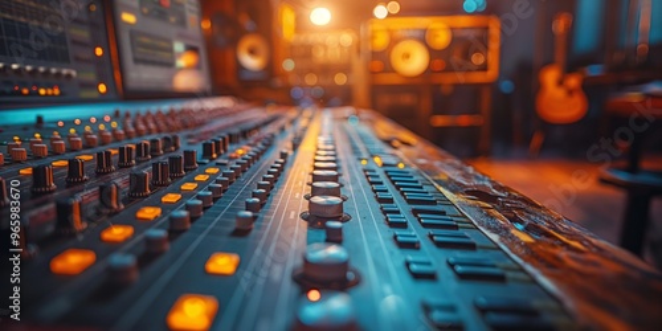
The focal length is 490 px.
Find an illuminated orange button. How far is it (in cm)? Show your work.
Pixel: (72, 261)
Edges: (50, 268), (95, 256)
Size in the image = sqrt((95 - 50)^2 + (268 - 256)^2) = 47 px
True size ≈ 1.7 cm
Distance = focal length * true size / size in the image = 490 * 1.7 / 47 = 17.7 cm
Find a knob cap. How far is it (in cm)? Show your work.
Pixel: (326, 262)
Edges: (303, 260), (348, 264)
Size in the image = sqrt((348 - 303)^2 + (264 - 260)^2) = 45 px
True size ≈ 1.7 cm
Distance = focal length * true size / size in the image = 490 * 1.7 / 45 = 18.5 cm
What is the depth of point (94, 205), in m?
0.243
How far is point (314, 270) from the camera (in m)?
0.179
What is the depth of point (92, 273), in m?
0.175
